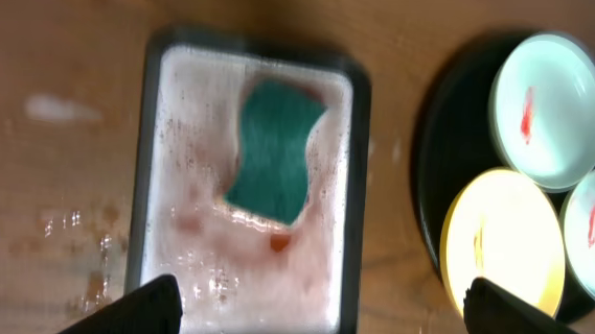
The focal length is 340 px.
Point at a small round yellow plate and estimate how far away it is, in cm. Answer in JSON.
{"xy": [501, 246], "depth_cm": 39.6}
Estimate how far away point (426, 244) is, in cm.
37.0
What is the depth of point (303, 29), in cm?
33.0
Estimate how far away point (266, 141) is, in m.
0.288
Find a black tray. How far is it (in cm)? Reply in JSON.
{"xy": [454, 153], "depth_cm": 37.9}
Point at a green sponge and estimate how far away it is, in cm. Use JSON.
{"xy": [280, 115], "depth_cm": 29.1}
